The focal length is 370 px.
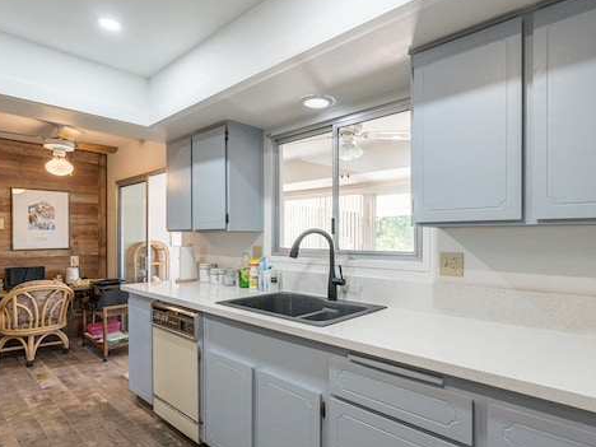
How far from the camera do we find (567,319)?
4.58ft

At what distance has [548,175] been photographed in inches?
49.1

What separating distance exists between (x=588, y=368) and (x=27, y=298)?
4501 millimetres

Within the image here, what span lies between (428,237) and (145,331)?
6.77 feet

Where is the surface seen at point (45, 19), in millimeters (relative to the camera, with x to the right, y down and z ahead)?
(-1386, -1118, 2139)

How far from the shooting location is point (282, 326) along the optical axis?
1642 millimetres

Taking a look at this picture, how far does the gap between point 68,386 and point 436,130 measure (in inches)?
141

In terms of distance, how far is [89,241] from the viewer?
5.12 meters

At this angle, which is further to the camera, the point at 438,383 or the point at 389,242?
the point at 389,242

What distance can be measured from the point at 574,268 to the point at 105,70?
2.98 m

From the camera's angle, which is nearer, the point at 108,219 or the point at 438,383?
the point at 438,383

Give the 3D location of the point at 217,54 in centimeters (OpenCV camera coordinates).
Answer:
(-47, -99, 224)

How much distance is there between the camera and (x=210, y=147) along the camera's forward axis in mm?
2790

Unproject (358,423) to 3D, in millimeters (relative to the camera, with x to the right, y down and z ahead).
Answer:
(230, 755, 1379)

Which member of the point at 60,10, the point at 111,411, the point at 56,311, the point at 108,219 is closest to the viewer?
the point at 60,10

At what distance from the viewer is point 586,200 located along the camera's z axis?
1.17 metres

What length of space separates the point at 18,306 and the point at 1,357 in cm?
85

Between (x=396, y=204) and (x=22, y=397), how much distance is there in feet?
10.8

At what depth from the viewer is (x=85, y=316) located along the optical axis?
4672 mm

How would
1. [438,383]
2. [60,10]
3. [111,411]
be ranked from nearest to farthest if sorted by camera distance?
[438,383], [60,10], [111,411]

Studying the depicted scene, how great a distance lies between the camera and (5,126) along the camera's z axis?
400 cm

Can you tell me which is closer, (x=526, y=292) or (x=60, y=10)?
(x=526, y=292)

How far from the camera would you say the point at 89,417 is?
2.69 metres
